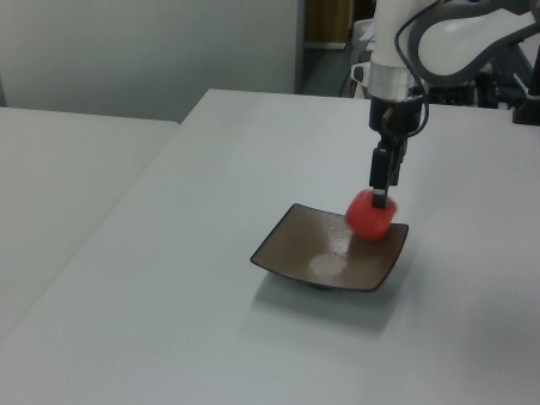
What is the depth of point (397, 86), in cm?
104.4
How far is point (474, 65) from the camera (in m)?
0.902
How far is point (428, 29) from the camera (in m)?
0.908
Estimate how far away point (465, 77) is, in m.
0.918
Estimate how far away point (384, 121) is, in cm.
108.5
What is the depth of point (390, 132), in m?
1.088
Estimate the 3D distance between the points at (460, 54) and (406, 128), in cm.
19.5
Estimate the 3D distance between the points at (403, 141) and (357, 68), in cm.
13.3
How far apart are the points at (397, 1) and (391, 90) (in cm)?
12.1
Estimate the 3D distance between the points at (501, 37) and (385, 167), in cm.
25.6
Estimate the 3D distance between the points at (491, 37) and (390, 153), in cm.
23.2
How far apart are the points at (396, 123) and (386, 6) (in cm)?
16.8
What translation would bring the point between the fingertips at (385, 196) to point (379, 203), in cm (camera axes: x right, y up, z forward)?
-2.2, -1.7, -4.4
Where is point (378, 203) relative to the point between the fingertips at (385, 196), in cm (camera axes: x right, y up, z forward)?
-2.4, -1.7, -4.4
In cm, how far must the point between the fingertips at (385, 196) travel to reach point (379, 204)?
5.4
